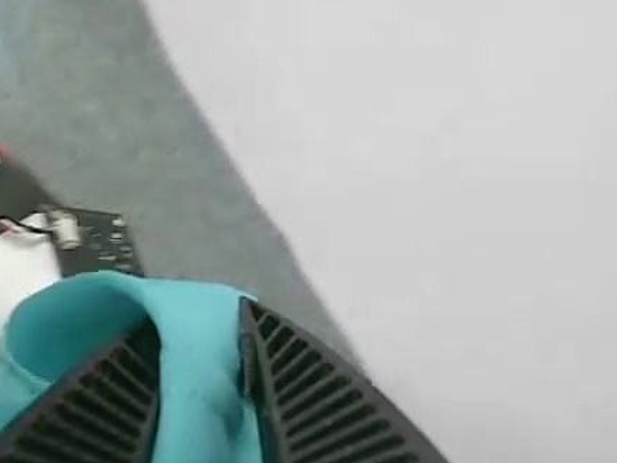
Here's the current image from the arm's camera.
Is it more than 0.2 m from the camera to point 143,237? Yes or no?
yes
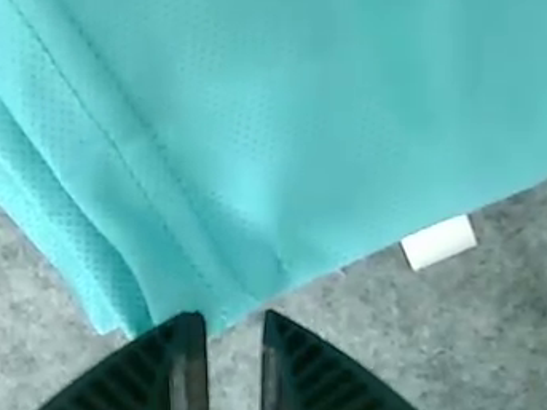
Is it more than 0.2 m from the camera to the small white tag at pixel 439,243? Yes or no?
no
